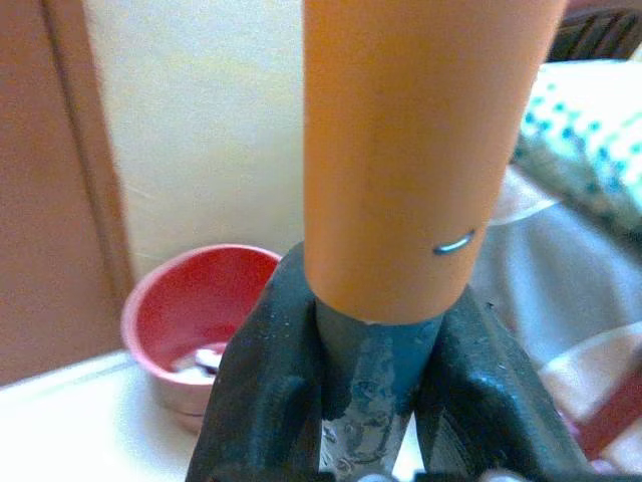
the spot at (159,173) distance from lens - 607 millimeters
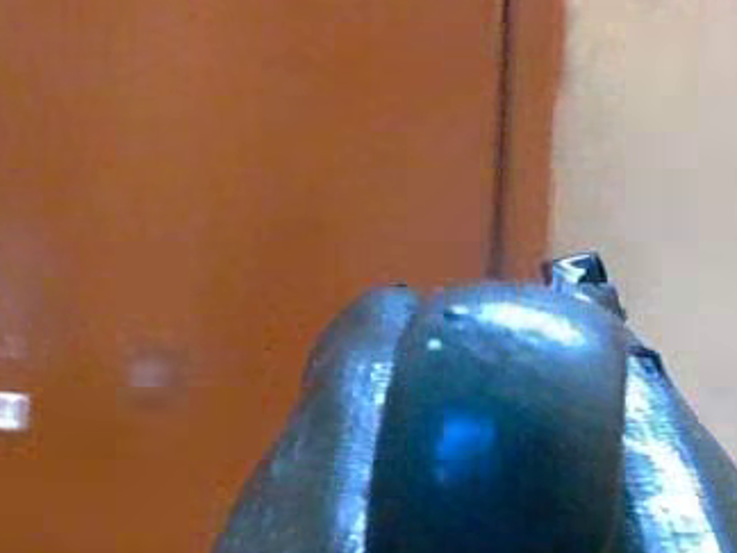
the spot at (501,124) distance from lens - 646 millimeters
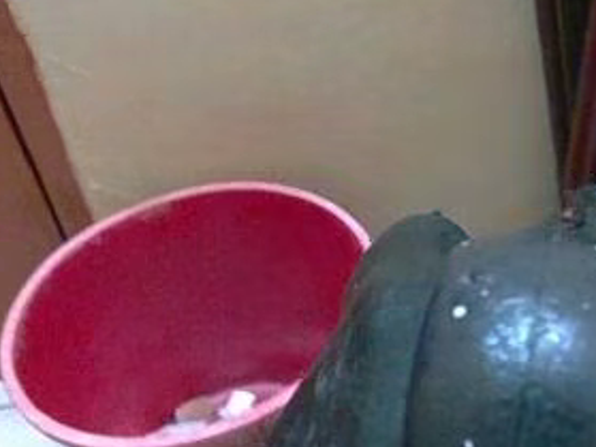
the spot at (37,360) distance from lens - 735 millimeters
